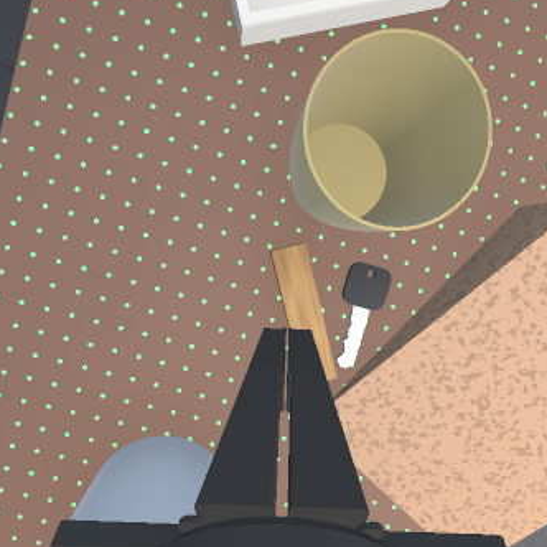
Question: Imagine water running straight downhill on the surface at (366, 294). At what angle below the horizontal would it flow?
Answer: 0°.

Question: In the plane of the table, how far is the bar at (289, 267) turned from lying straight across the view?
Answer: 76°.

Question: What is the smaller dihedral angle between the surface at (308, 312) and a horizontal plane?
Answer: 0°.

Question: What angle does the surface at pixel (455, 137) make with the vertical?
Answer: 2°.

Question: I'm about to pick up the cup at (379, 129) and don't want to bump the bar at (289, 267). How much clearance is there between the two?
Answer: 1.1 centimeters.

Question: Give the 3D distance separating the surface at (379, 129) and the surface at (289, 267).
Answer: 6.9 centimeters.

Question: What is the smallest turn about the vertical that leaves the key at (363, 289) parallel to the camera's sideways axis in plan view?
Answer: 74°.

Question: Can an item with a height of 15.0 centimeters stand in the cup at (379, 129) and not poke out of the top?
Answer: No.

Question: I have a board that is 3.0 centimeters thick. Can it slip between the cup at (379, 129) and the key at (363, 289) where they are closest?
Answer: No.

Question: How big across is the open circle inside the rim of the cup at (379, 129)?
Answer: 5.2 centimeters.

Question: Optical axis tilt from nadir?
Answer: 6°.

